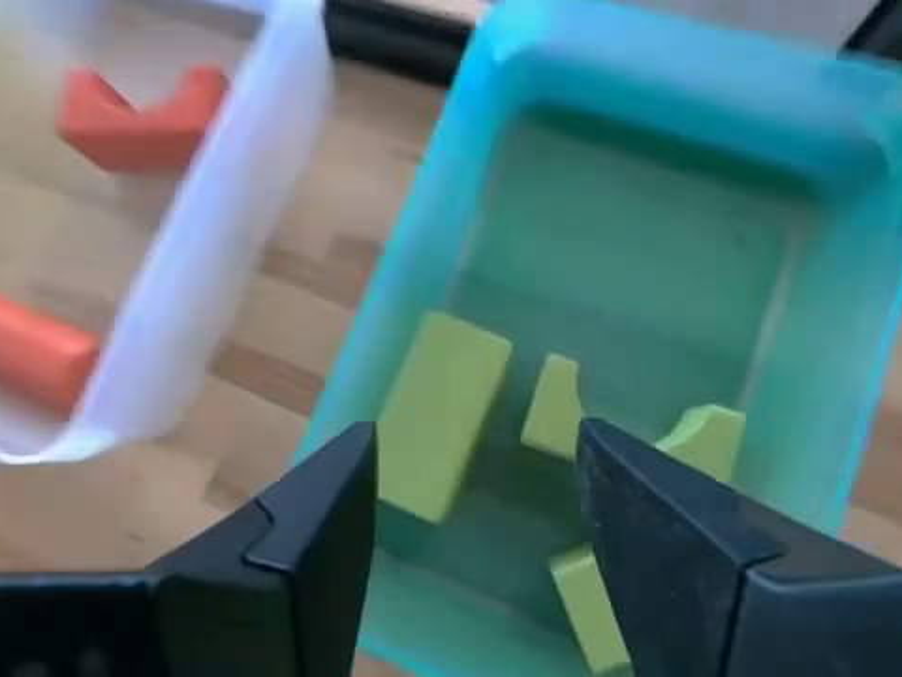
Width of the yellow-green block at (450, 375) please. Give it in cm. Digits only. 3.1
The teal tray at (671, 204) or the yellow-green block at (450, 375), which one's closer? yellow-green block
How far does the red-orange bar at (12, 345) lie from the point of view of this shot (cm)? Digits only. 22.3
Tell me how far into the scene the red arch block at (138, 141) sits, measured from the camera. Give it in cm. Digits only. 23.4
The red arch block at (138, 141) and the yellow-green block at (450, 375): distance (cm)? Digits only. 15.3
